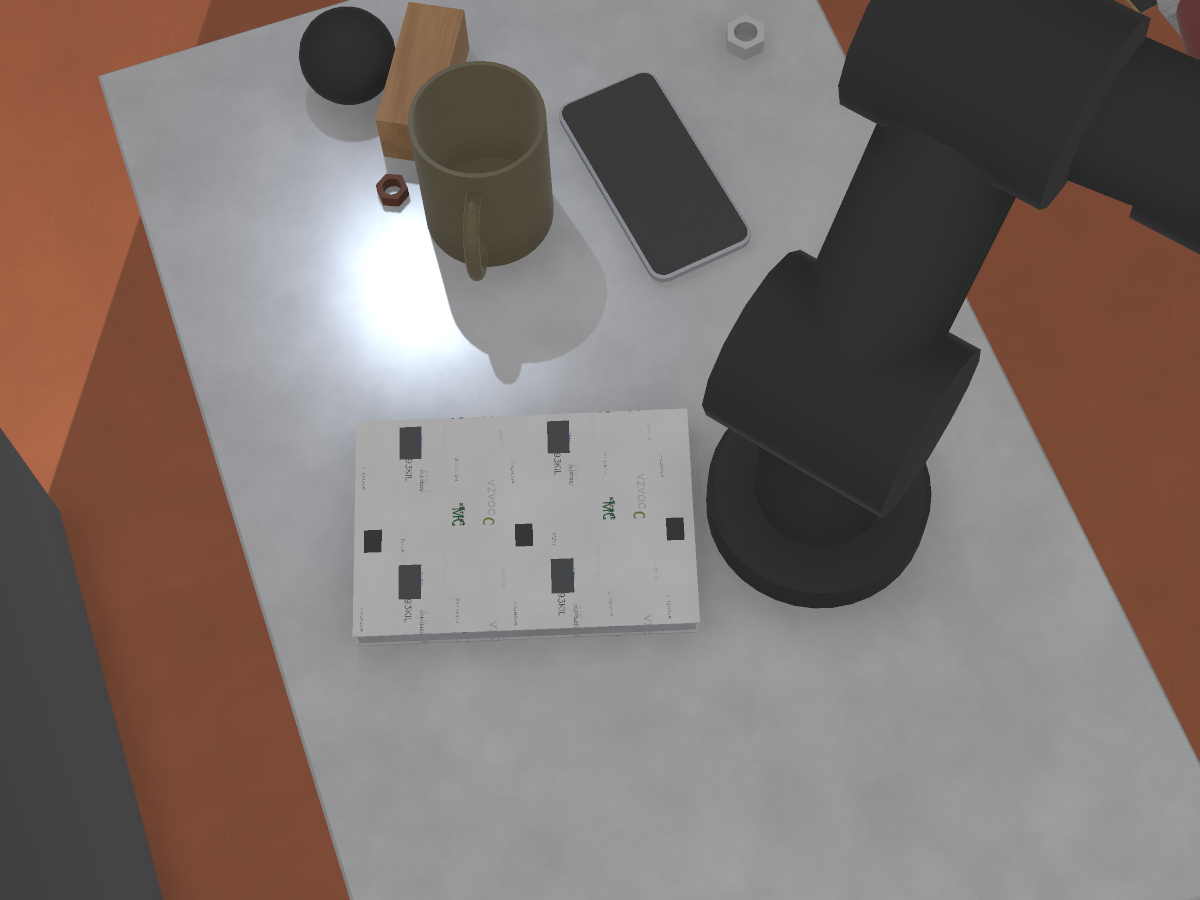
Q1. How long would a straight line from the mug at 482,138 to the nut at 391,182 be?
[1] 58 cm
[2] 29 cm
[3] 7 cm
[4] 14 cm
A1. 3

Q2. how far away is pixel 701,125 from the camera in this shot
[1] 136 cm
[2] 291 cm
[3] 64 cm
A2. 1

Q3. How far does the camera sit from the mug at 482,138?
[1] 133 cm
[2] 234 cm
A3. 1

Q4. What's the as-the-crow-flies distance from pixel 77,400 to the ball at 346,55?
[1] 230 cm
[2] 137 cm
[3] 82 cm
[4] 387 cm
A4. 3

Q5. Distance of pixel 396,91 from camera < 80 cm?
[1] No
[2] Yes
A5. 1

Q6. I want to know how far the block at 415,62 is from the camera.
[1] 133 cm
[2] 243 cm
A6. 1

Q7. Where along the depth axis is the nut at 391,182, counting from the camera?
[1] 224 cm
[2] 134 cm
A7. 2

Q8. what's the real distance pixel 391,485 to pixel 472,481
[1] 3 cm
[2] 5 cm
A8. 2

